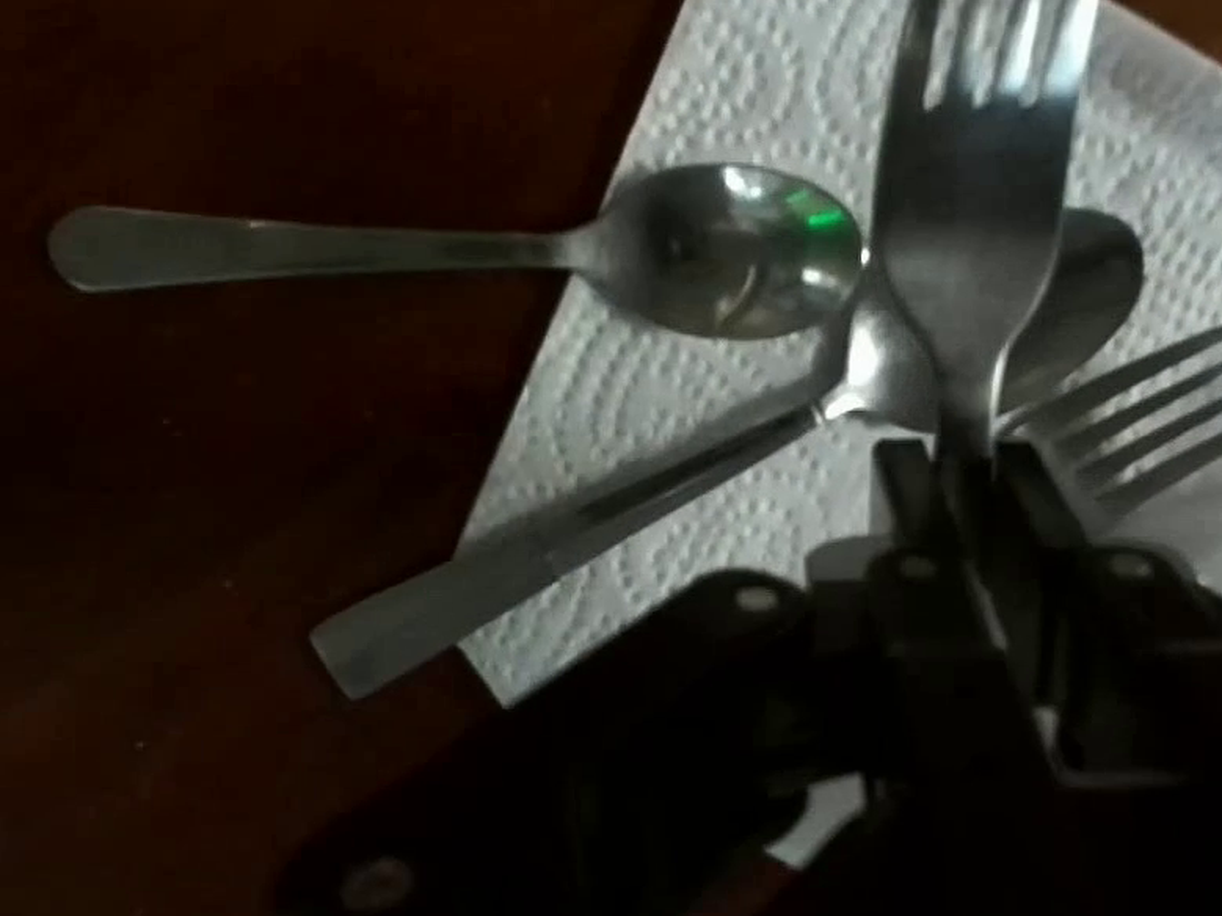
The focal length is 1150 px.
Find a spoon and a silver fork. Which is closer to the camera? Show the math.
Spoon: at (722, 245), depth ≈ 19.6 cm
Silver fork: at (973, 151), depth ≈ 15.1 cm
Compare the depths: 15.1 < 19.6
Closer: silver fork
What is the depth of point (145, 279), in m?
0.192
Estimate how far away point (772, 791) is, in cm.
12.2
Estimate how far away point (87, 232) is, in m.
0.189
